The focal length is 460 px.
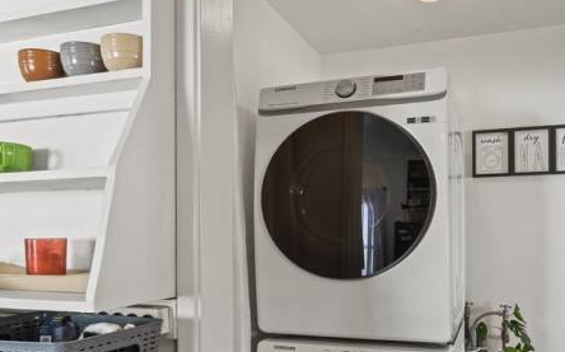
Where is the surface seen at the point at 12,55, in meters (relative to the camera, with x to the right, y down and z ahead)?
(-0.75, -0.33, 1.45)

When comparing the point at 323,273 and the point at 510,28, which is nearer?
the point at 323,273

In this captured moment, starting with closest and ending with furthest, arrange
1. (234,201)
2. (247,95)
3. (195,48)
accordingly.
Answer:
(195,48) < (234,201) < (247,95)

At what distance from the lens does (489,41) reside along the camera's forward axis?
7.74 ft

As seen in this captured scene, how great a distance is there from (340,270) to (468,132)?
1.28 meters

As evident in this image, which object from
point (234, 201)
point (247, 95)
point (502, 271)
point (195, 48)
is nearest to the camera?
point (195, 48)

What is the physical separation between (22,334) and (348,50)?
2092mm

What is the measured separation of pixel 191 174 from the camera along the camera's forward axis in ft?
3.81

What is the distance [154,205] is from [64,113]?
16.8 inches

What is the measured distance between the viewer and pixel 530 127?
220 cm

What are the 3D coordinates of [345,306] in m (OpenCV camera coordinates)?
(0.21, 0.43, 1.46)

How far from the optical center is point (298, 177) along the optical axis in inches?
63.5

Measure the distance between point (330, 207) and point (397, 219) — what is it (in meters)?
0.23

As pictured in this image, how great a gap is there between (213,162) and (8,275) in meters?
0.53

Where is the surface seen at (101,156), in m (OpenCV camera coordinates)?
(-0.45, -0.04, 1.26)

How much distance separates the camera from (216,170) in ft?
4.06

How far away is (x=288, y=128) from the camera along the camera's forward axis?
164 centimetres

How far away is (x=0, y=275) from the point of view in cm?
111

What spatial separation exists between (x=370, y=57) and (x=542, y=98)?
0.94 meters

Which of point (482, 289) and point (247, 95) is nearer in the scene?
point (247, 95)

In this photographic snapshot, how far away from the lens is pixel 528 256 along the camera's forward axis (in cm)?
213

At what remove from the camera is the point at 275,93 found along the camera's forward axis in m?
1.70

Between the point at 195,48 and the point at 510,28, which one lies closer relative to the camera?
the point at 195,48
